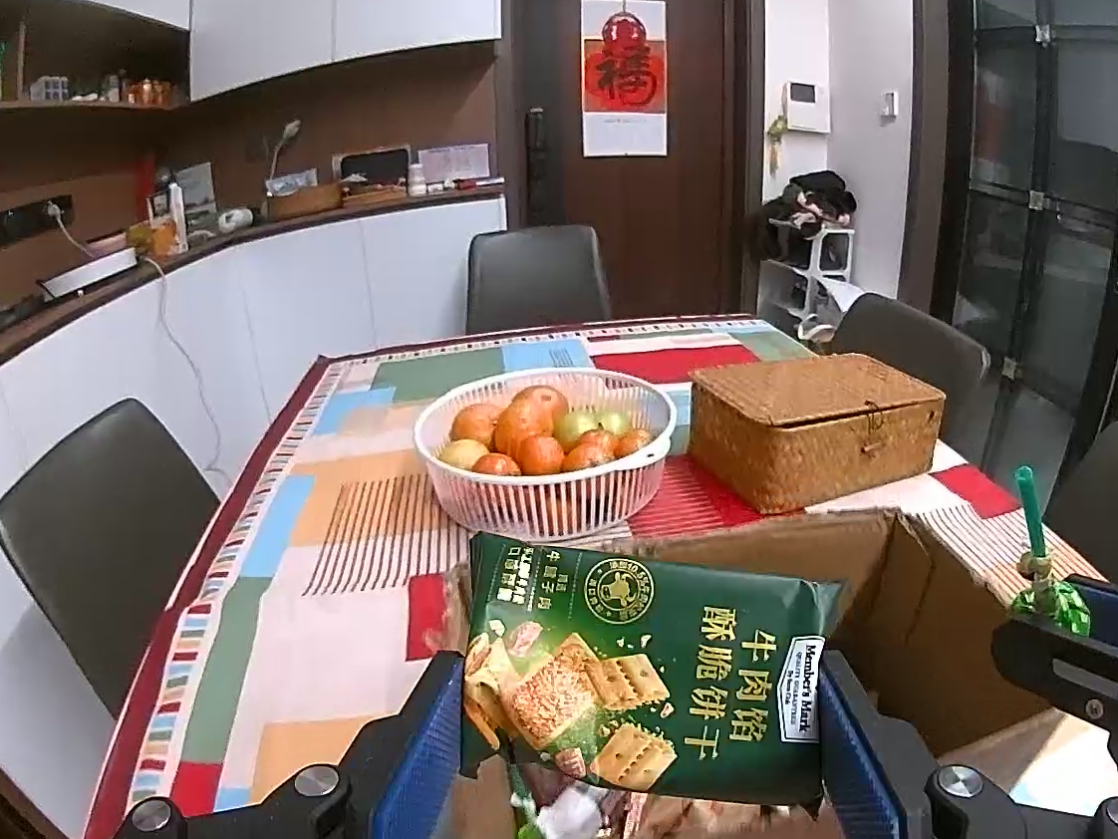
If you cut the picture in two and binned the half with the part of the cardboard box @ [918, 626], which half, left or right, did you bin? right
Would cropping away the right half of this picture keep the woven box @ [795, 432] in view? no
